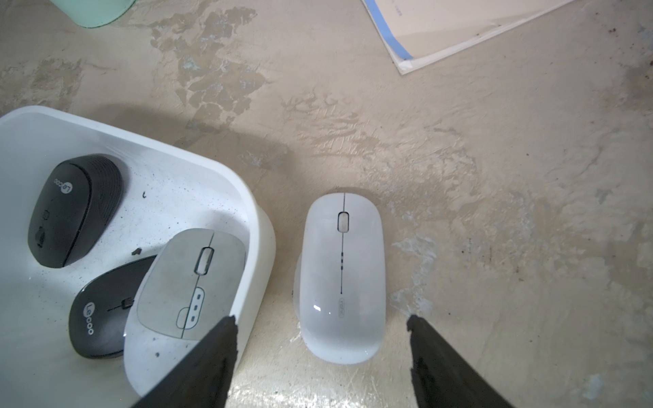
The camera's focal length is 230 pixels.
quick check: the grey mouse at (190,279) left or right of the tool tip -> left
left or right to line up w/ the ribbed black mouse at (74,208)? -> left
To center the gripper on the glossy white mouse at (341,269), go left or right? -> right
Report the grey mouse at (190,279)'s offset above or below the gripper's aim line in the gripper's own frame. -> down 0.024 m
